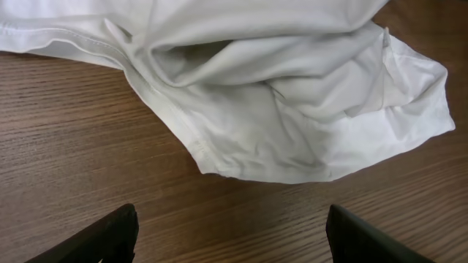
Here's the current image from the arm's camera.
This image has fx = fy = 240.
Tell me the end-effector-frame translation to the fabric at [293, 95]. 5.5 centimeters right, then 0.6 centimeters up, then 14.1 centimeters forward
